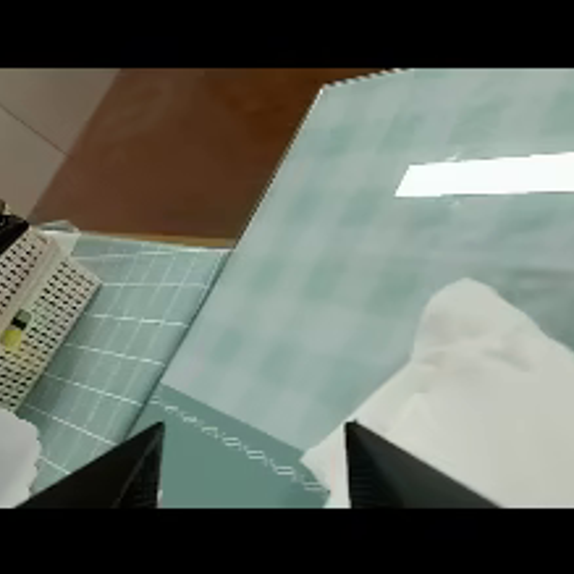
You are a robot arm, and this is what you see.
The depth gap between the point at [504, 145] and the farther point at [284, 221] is 14.1 centimeters.
